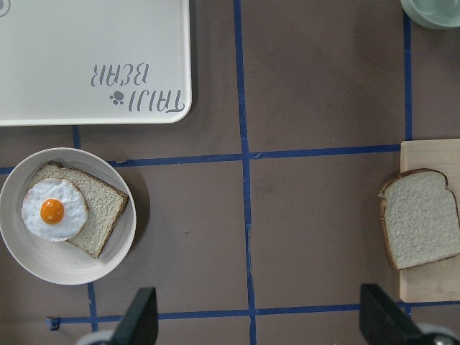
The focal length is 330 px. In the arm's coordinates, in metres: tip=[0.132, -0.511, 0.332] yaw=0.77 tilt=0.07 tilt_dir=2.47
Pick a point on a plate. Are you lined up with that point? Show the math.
Plate: at (58, 262)
Where the gripper would land: (242, 203)
Gap right in the image ~ -0.276 m
Gap up in the image ~ -0.083 m
Image right, in the arm's axes = (cos(yaw), sin(yaw)) = (cos(0.77), sin(0.77)) = (0.718, 0.696)
Image up, in the arm's axes = (-sin(yaw), cos(yaw)) = (-0.696, 0.718)
Move = gap right * image right + gap up * image up = -0.276 * (0.718, 0.696) + (-0.083) * (-0.696, 0.718) = (-0.140, -0.252) m
New position = tip + move = (0.132, -0.511) + (-0.140, -0.252) = (-0.008, -0.763) m
Distance to move = sqrt((-0.140)**2 + (-0.252)**2) = 0.288 m
Lined up (within 0.02 m)? 0.288 >= 0.02, so no
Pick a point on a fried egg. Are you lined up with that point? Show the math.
Fried egg: at (54, 208)
Where the gripper would land: (242, 203)
Gap right in the image ~ -0.260 m
Gap up in the image ~ 0.002 m
Image right, in the arm's axes = (cos(yaw), sin(yaw)) = (cos(0.77), sin(0.77)) = (0.718, 0.696)
Image up, in the arm's axes = (-sin(yaw), cos(yaw)) = (-0.696, 0.718)
Move = gap right * image right + gap up * image up = -0.260 * (0.718, 0.696) + 0.002 * (-0.696, 0.718) = (-0.188, -0.180) m
New position = tip + move = (0.132, -0.511) + (-0.188, -0.180) = (-0.056, -0.691) m
Distance to move = sqrt((-0.188)**2 + (-0.180)**2) = 0.260 m
Lined up (within 0.02 m)? 0.260 >= 0.02, so no
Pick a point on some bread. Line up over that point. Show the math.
Bread: at (419, 215)
Where the gripper would land: (242, 203)
Gap right in the image ~ 0.247 m
Gap up in the image ~ -0.020 m
Image right, in the arm's axes = (cos(yaw), sin(yaw)) = (cos(0.77), sin(0.77)) = (0.718, 0.696)
Image up, in the arm's axes = (-sin(yaw), cos(yaw)) = (-0.696, 0.718)
Move = gap right * image right + gap up * image up = 0.247 * (0.718, 0.696) + (-0.020) * (-0.696, 0.718) = (0.191, 0.158) m
New position = tip + move = (0.132, -0.511) + (0.191, 0.158) = (0.323, -0.353) m
Distance to move = sqrt(0.191**2 + 0.158**2) = 0.248 m
Lined up already (within 0.02 m)? 0.248 >= 0.02, so no
